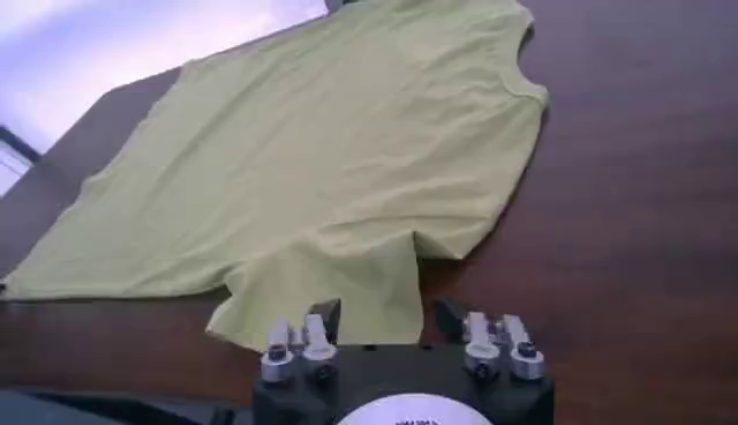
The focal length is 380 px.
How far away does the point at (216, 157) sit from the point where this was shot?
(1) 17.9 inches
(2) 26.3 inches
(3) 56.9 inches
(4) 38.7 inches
1
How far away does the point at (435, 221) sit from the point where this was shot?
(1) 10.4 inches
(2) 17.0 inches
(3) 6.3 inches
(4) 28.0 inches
1
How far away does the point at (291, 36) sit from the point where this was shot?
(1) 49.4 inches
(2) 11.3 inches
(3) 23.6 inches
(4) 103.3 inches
3
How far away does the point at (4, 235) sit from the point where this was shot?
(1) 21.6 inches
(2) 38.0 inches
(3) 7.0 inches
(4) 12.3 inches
1
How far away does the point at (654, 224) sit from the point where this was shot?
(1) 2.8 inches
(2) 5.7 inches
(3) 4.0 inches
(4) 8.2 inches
4
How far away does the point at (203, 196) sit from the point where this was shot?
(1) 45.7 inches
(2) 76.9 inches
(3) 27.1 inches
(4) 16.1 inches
4
